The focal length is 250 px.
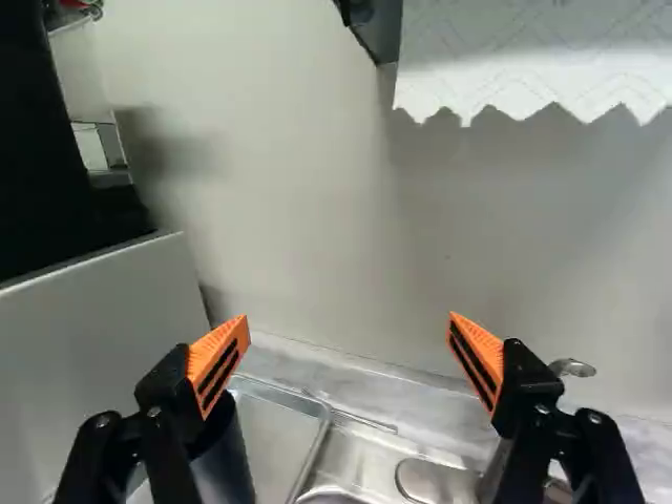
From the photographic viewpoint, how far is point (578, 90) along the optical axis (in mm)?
99

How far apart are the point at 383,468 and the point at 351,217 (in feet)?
1.227

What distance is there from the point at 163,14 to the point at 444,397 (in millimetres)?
697

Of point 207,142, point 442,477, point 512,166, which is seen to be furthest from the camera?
point 207,142

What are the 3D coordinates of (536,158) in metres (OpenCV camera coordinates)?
(0.204, -0.110, 0.265)

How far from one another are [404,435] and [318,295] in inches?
10.75

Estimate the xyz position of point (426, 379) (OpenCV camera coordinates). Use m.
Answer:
(0.131, 0.191, 0.403)

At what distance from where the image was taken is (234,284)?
1.593ft

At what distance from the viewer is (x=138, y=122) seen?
0.422 metres

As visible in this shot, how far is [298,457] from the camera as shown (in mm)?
380

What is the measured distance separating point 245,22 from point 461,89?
1.135ft

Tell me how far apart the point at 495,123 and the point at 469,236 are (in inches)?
5.00

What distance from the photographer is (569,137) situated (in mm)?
249

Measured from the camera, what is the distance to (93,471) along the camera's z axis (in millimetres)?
81

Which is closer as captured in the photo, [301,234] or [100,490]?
[100,490]

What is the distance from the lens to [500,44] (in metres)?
0.107

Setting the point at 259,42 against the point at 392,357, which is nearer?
the point at 259,42

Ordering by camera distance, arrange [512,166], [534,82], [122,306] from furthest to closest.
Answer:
[122,306], [512,166], [534,82]

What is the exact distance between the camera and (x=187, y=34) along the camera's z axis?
33.8cm

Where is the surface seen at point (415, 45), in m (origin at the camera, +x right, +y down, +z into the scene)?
(0.034, -0.105, 0.120)

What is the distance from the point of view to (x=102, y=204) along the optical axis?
314mm

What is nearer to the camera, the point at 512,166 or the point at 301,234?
the point at 512,166

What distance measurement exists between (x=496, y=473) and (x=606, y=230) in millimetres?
303
